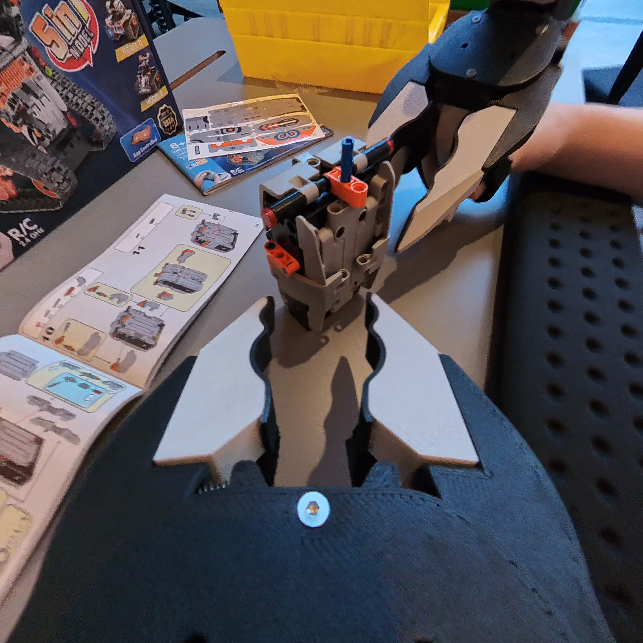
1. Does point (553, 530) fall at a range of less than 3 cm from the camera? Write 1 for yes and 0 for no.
0
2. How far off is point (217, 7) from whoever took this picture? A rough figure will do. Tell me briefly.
Estimated at 291 cm.
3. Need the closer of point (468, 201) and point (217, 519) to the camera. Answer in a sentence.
Point (217, 519) is closer.
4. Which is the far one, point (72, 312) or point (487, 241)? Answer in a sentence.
Point (487, 241) is farther.
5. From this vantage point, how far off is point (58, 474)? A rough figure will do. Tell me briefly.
About 15 cm.
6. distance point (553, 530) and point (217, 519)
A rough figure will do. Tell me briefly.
About 6 cm, straight-line.
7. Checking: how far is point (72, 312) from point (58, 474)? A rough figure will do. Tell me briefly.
Roughly 12 cm in a straight line.
